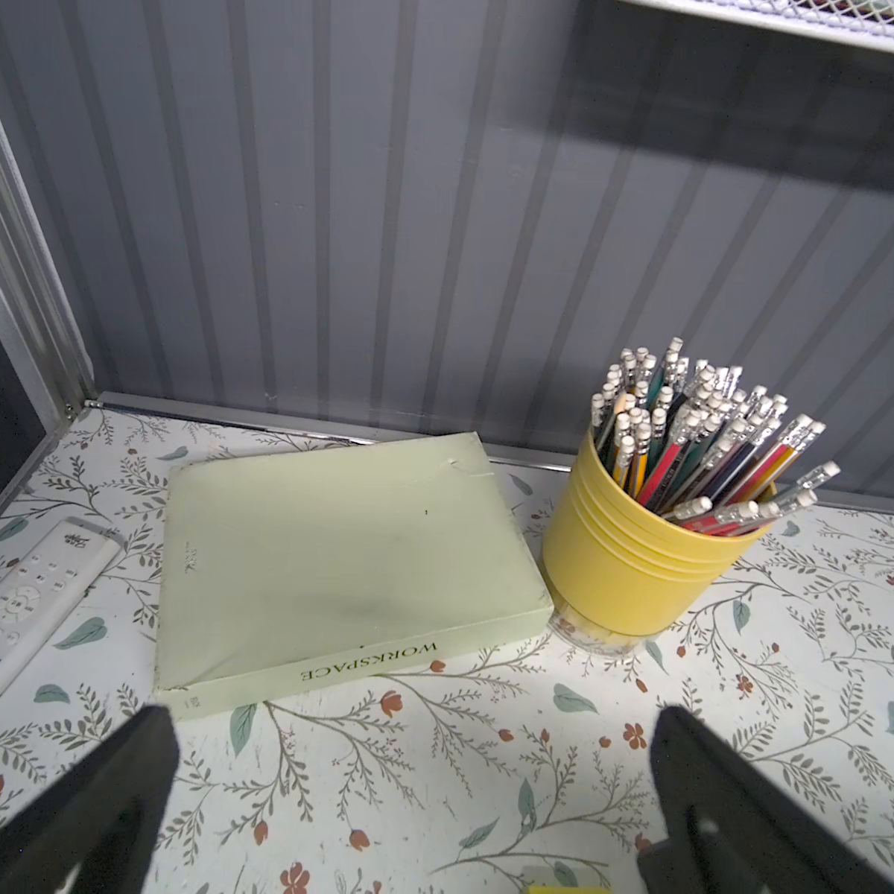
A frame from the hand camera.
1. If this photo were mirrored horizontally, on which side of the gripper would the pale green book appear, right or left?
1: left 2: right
2
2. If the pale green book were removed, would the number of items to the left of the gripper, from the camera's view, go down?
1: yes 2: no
1
